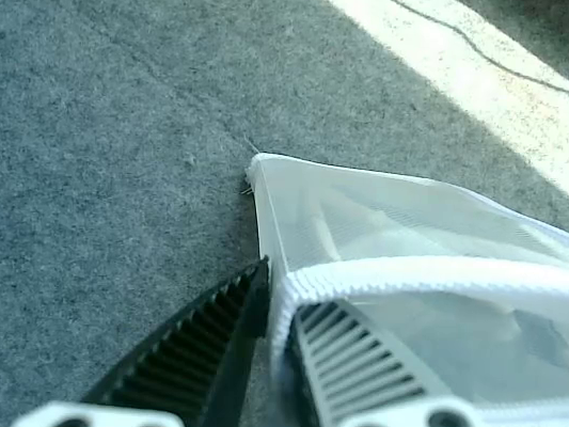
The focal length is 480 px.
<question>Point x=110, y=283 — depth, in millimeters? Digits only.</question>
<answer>288</answer>
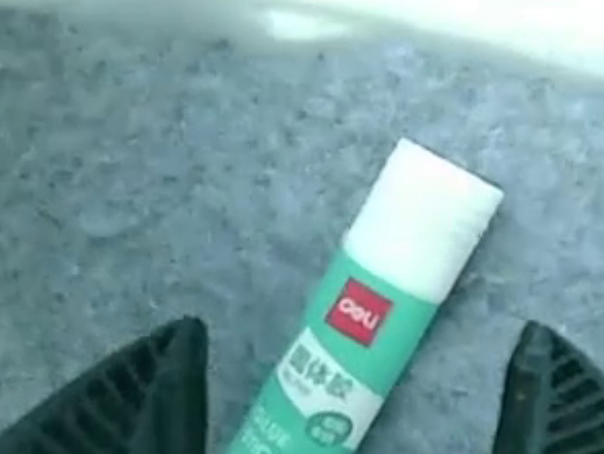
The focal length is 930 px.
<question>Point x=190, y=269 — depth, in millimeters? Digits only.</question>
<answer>187</answer>
